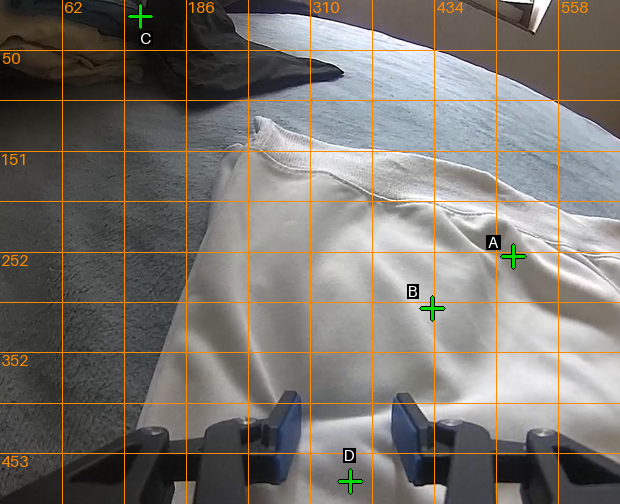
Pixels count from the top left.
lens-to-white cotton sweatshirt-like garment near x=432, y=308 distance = 20 centimeters
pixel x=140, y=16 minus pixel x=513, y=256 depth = 8 centimeters
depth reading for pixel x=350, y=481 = 13 centimeters
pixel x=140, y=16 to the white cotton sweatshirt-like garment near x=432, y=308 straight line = 36 centimeters
